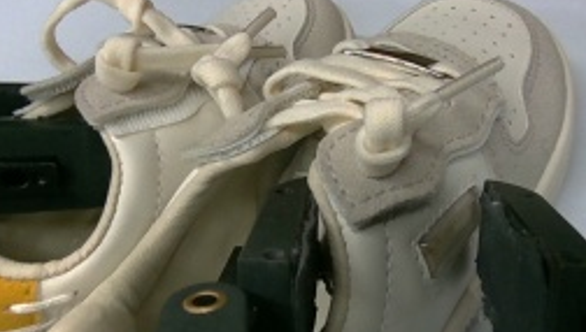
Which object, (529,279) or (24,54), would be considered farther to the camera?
(24,54)

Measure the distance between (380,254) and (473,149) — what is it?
3.0 cm

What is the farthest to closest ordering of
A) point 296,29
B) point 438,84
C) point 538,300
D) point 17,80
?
point 17,80 → point 296,29 → point 438,84 → point 538,300

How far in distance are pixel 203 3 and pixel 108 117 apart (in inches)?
7.65

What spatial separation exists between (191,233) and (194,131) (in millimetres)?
20

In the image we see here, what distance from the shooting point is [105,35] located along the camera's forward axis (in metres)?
0.30

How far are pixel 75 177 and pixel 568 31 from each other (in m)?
0.17

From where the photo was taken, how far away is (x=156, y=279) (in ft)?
0.32

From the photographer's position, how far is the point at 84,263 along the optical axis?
0.09 m

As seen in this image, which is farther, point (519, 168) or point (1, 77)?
point (1, 77)

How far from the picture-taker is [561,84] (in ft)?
0.42

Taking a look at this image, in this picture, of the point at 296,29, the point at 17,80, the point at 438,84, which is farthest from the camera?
the point at 17,80

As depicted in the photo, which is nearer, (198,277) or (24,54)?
(198,277)

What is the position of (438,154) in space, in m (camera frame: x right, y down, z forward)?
(0.027, -0.002, 0.090)

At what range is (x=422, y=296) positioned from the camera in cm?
8.6

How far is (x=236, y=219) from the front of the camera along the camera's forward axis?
0.354ft

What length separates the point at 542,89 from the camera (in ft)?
0.41

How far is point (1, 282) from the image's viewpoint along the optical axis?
0.10m

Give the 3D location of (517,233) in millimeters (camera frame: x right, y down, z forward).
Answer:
(34, 10, 73)

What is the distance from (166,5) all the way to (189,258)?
22.8 centimetres

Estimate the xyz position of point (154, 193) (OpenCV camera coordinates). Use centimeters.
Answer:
(-2.5, 0.5, 9.7)

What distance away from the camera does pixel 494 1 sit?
0.14 m

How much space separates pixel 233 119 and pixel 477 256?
5.3 cm
